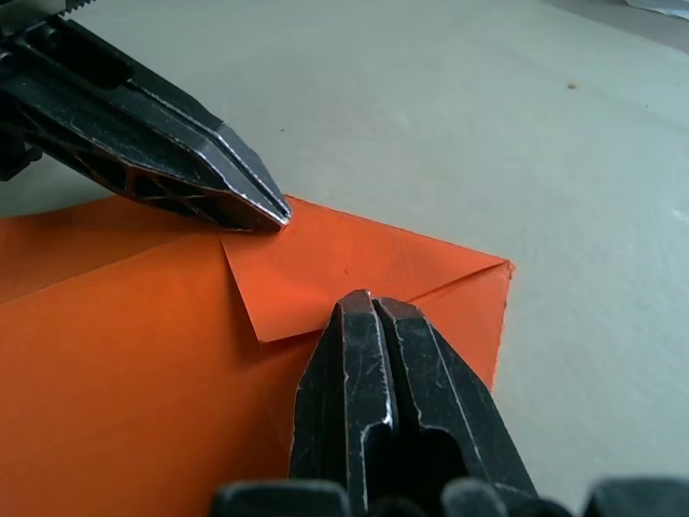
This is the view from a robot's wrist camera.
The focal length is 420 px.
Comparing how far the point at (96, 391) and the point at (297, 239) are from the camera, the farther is the point at (297, 239).
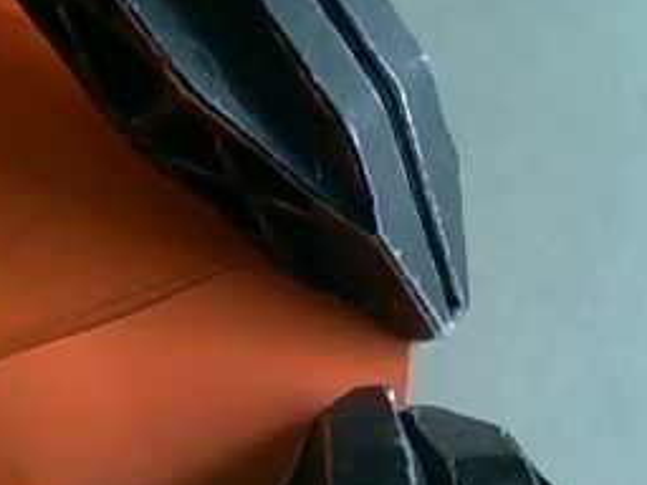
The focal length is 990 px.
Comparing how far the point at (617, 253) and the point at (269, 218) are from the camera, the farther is the point at (617, 253).
